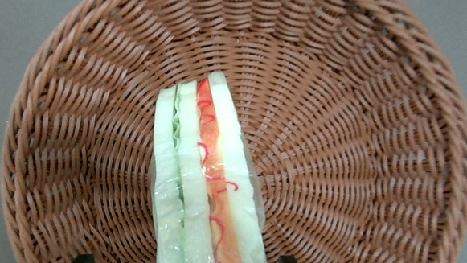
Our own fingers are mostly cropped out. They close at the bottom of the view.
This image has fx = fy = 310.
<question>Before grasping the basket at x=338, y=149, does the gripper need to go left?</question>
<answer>no</answer>
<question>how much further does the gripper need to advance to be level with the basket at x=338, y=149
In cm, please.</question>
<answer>7.7 centimeters</answer>
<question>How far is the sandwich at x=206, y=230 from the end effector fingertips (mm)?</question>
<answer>32 millimeters</answer>
